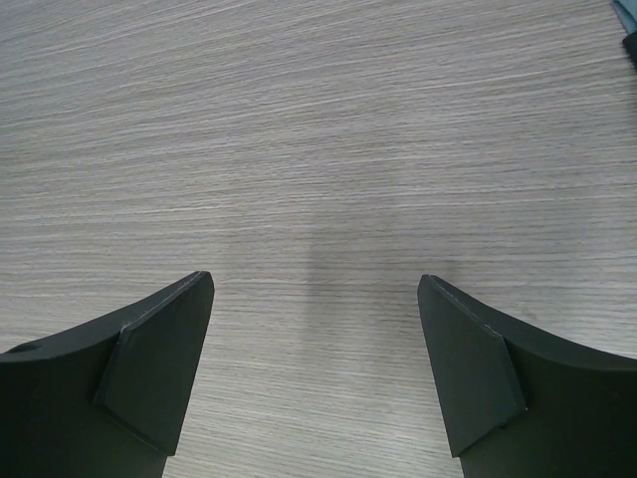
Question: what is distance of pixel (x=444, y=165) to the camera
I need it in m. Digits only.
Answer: 0.227

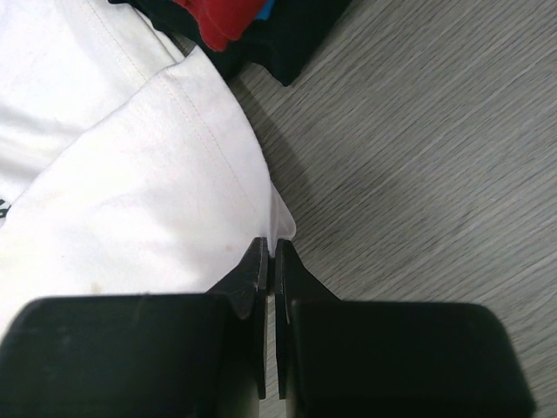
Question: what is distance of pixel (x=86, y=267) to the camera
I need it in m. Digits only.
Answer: 0.211

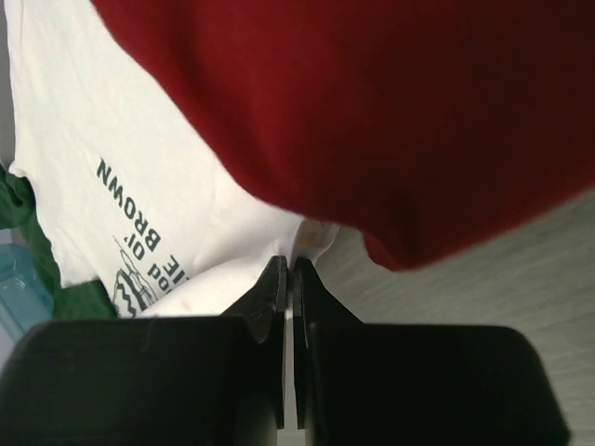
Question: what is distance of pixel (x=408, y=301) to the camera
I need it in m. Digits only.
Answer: 0.175

